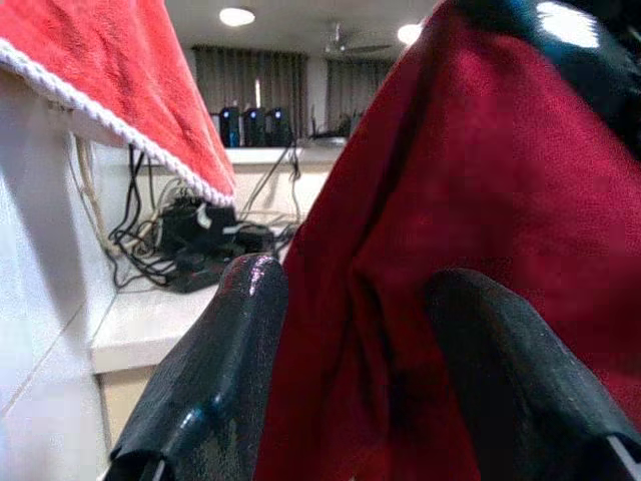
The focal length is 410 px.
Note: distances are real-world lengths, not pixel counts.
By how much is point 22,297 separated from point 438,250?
1.016 feet

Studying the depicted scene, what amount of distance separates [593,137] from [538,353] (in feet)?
0.21

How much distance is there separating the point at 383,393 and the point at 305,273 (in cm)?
3.9

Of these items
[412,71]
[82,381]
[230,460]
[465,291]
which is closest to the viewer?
[230,460]

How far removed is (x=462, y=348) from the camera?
0.08 meters

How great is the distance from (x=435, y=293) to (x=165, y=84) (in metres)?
0.30

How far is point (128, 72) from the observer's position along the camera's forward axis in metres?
0.30

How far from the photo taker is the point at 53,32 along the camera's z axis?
0.883 feet

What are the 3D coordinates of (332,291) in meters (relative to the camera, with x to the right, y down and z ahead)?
(0.002, 0.014, 0.116)

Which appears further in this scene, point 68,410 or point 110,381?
point 110,381

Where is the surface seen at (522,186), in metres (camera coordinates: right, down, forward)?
(0.049, -0.014, 0.101)

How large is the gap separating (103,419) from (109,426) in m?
0.01

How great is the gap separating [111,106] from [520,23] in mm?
267

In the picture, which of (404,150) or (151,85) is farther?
(151,85)

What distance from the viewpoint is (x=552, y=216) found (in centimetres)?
10.0

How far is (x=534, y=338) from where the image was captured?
2.67 inches

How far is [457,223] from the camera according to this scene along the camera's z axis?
0.343 feet

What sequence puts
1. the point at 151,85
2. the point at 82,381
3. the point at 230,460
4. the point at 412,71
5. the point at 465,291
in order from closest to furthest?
1. the point at 230,460
2. the point at 465,291
3. the point at 412,71
4. the point at 151,85
5. the point at 82,381

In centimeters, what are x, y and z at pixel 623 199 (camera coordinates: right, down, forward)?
(7.2, -1.0, 9.7)

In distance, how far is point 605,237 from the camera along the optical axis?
9.8 centimetres

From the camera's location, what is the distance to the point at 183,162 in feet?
1.02

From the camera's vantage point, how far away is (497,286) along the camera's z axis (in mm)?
84
